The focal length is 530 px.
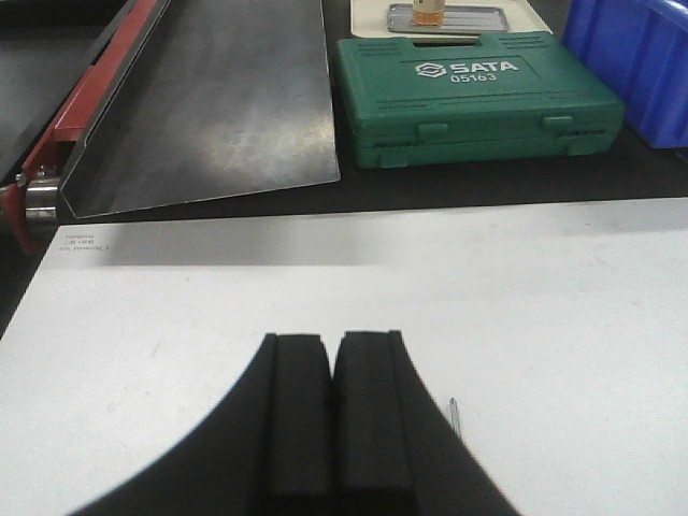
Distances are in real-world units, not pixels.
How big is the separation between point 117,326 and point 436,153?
1.377ft

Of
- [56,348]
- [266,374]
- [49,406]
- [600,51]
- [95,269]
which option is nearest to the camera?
[266,374]

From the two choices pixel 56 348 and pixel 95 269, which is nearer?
pixel 56 348

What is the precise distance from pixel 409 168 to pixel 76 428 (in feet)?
1.540

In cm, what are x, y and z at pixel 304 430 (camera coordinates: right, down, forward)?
(-0.5, 3.3, 9.0)

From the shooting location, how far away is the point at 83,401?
47.4cm

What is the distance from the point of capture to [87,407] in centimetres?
46.9

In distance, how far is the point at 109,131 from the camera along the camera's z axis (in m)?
0.709

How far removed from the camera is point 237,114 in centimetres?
73.4

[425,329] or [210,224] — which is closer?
[425,329]

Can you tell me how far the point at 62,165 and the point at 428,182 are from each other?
517 mm

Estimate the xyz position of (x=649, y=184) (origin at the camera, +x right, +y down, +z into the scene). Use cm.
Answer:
(40.8, -6.5, 69.4)

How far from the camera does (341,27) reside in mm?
1066

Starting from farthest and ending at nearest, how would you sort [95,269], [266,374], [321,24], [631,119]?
[321,24] > [631,119] > [95,269] > [266,374]

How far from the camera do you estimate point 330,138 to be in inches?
23.85

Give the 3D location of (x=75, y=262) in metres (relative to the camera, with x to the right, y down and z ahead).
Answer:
(-0.294, 0.032, 0.611)

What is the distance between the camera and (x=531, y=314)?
54.7 centimetres

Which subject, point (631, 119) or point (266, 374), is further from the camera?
point (631, 119)

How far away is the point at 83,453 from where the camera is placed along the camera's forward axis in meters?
0.438

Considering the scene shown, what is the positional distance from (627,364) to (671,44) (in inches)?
15.70

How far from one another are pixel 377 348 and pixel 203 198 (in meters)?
0.509

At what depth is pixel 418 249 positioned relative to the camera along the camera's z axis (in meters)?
0.621

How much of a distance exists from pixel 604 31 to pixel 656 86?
0.148 metres
